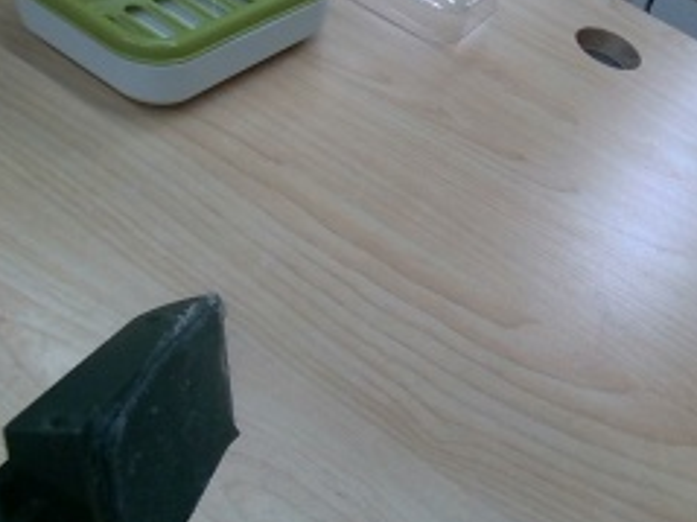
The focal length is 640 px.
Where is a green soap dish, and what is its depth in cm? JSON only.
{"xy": [176, 39], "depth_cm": 26.4}
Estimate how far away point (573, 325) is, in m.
0.278
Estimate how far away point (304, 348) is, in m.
0.236
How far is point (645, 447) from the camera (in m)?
0.250
